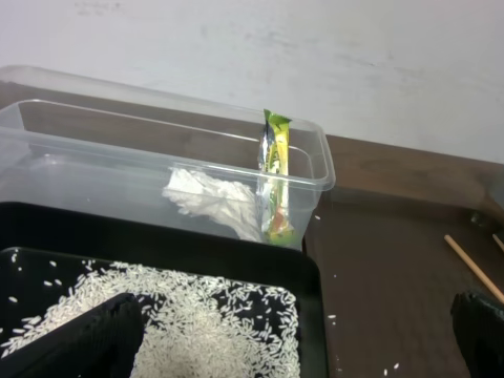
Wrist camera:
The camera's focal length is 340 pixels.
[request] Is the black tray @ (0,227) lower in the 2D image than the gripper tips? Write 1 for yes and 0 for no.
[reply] 0.
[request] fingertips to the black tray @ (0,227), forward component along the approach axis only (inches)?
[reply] 6.0 in.
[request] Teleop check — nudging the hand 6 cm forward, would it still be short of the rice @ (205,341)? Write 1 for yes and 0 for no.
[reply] 1
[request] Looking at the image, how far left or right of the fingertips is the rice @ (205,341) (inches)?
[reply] From here, 2.6 in to the left.
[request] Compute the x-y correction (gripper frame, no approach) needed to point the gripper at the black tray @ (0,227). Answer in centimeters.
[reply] It's 23.0 cm to the left and 7.0 cm down.
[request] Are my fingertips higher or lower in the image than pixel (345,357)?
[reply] The fingertips are higher in the image.
